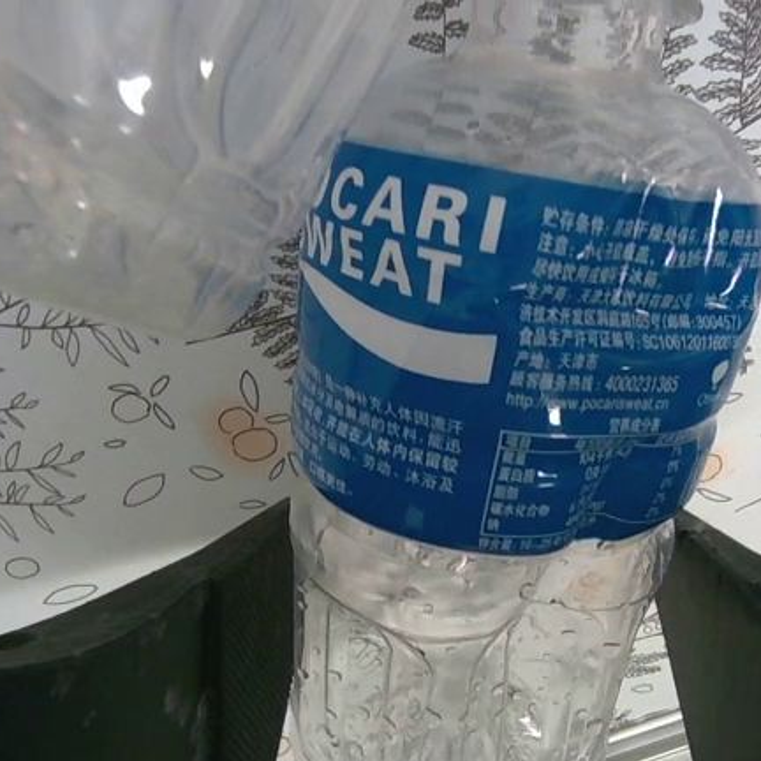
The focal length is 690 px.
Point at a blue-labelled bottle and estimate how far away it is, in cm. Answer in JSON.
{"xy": [536, 236], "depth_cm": 7.7}
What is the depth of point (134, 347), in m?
0.13
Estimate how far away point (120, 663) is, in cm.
7.3
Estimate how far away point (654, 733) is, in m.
0.22
